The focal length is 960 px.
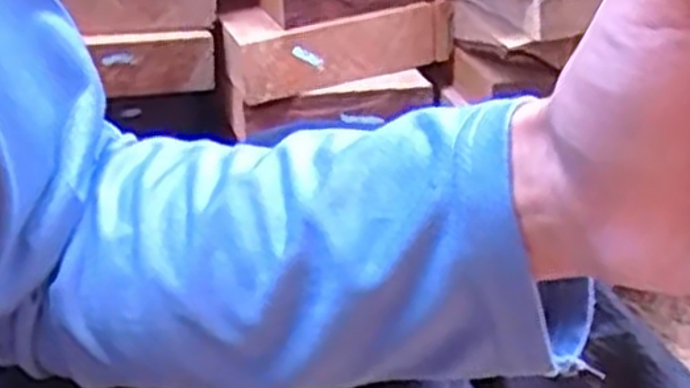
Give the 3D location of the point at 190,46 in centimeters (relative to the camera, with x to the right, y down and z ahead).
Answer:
(-9.7, -9.3, 59.9)

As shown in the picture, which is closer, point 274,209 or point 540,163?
point 540,163

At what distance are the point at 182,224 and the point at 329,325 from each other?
64mm

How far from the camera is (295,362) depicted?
325 mm

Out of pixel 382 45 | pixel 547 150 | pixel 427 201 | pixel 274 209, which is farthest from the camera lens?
pixel 382 45

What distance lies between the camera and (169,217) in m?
0.336

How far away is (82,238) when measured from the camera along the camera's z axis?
1.148 feet

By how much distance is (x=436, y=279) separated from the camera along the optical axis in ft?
0.943

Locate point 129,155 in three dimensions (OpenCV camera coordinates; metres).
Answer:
(-0.083, -0.015, 0.370)

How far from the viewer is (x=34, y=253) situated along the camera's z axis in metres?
0.347

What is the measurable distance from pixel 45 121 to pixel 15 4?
43 millimetres

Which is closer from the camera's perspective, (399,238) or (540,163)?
(540,163)

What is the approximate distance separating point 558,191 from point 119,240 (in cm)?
16.4

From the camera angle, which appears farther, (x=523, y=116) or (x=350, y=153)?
(x=350, y=153)

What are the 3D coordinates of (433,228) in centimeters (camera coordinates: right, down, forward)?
(2.6, 1.0, 28.3)

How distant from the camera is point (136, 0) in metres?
0.584

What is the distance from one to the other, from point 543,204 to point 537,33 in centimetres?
33.7

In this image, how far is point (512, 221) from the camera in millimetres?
269

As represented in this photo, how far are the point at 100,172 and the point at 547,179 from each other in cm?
17.6

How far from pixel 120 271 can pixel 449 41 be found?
36.3cm

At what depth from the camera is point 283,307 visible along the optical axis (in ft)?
1.040

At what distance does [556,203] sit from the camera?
25.7 cm

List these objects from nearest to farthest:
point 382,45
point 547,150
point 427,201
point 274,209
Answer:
1. point 547,150
2. point 427,201
3. point 274,209
4. point 382,45
